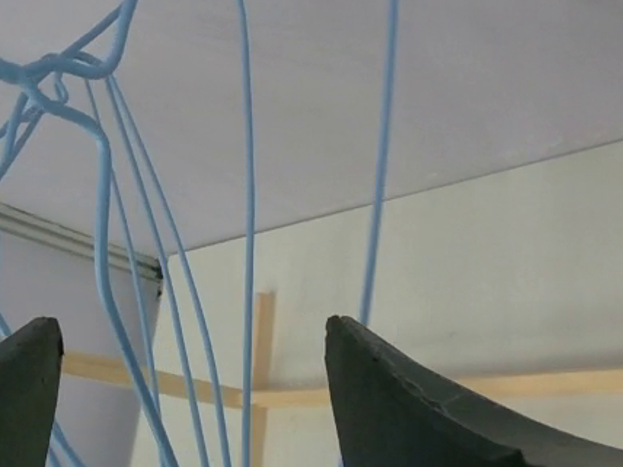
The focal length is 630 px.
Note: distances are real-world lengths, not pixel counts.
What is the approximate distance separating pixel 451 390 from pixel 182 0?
416 mm

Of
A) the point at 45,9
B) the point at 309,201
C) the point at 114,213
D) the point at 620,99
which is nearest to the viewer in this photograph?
the point at 45,9

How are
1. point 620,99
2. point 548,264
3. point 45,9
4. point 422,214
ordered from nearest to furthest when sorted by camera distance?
point 45,9, point 620,99, point 548,264, point 422,214

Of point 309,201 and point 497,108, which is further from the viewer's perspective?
point 309,201

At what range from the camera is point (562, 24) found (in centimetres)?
45.4

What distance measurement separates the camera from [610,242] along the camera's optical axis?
1.805 ft

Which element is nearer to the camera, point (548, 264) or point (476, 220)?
point (548, 264)

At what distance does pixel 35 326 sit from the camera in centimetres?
12.4

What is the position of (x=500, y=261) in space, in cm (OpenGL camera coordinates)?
(16.6, -2.6, -60.9)

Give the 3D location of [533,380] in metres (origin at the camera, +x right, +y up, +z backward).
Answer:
(0.174, -0.119, -0.540)

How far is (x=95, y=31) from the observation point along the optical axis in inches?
18.57

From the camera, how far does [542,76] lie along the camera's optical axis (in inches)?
19.96

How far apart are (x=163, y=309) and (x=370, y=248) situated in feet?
1.353

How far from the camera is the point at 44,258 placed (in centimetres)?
93.1

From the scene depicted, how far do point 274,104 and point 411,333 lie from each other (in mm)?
262

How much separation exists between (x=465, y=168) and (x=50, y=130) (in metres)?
0.432

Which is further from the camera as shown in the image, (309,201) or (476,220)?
(309,201)

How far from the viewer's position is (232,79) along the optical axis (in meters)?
0.539

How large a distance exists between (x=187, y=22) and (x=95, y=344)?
0.656m

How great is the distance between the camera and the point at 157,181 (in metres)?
0.742

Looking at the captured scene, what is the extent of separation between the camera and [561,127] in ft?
1.859

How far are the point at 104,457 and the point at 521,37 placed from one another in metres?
0.835

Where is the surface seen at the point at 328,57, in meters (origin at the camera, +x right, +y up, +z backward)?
(0.010, 0.136, -0.503)
